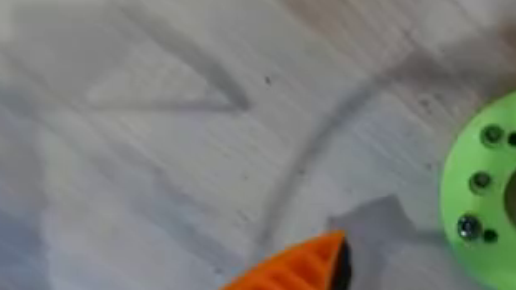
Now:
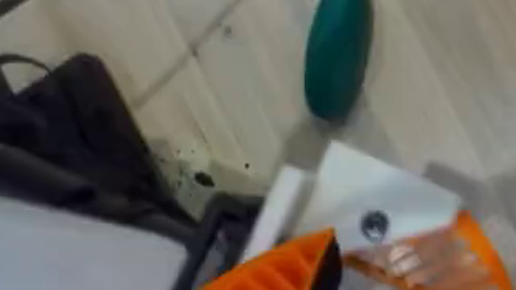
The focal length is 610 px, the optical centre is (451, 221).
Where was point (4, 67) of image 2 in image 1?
out of view
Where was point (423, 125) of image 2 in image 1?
out of view
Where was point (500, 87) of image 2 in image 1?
out of view
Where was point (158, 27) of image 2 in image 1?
out of view
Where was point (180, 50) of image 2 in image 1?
out of view
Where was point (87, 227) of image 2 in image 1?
out of view
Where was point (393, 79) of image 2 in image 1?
out of view
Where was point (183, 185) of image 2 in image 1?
out of view
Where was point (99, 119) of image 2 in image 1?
out of view
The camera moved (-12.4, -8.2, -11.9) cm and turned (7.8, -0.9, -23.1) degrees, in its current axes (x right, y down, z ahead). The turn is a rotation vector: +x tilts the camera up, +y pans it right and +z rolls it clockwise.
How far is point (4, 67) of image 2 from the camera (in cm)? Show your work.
Same point in image 1: out of view, so can't triangulate
Estimated depth ~ 42.5 cm
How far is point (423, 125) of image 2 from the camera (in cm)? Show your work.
Same point in image 1: out of view, so can't triangulate
Estimated depth ~ 38.9 cm
